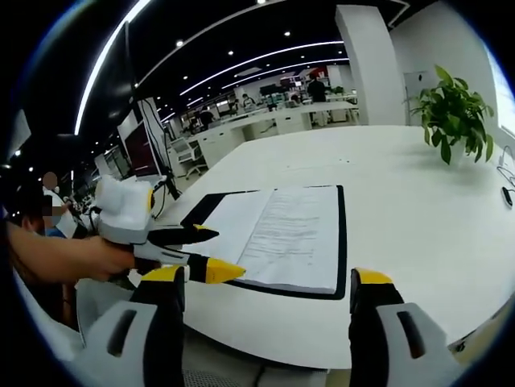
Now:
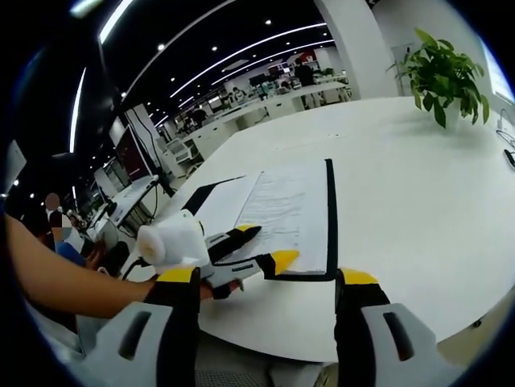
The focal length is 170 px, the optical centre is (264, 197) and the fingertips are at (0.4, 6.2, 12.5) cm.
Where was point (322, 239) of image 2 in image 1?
[333, 262]
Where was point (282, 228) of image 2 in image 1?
[297, 249]
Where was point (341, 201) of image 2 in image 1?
[351, 228]
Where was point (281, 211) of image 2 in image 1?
[295, 232]
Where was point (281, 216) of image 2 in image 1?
[295, 237]
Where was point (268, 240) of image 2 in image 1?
[282, 259]
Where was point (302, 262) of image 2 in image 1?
[314, 280]
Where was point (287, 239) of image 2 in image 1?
[301, 259]
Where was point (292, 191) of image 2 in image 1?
[306, 214]
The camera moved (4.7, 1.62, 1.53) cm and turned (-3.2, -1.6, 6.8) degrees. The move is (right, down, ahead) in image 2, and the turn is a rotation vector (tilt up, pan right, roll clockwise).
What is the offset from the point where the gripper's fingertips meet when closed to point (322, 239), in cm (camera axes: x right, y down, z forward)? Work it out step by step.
In image 1: (333, 262)
Lens distortion: too large to triangulate
Estimated depth ≈ 23.8 cm
Right of the camera ≈ 8.6 cm
Down from the camera ≈ 6.3 cm
From the fingertips = (right, down, depth) − fingertips = (8.6, 6.3, 23.8) − (0.4, 6.2, 12.5) = (8.2, 0.1, 11.3) cm
Between the fingers? no
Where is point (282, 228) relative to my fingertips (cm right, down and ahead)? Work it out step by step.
In image 1: (297, 249)
Lens distortion: small
Without the rotation = (297, 249) rotated by (3.2, 1.6, -6.8) degrees = (307, 235)
Shift in x = 307 − 282 = 25 px
Pixels from centre = 307 − 264 = 43 px
Depth = (focal length × move right − pixels from centre × move ahead) / shift = (170 × 4.7 − 43 × 1.53) / 25 = (799 − 65.79) / 25 = 733.21 / 25 = 29.3 cm
Right of the camera = (x − centre x) × depth / focal length = (282 − 264) × 29.3 / 170 = 3.1 cm
Down from the camera = (y − centre y) × depth / focal length = (228 − 197) × 29.3 / 170 = 5.3 cm
From the fingertips = (right, down, depth) − fingertips = (3.1, 5.3, 29.3) − (0.4, 6.2, 12.5) = (2.7, -0.9, 16.8) cm
Between the fingers? no
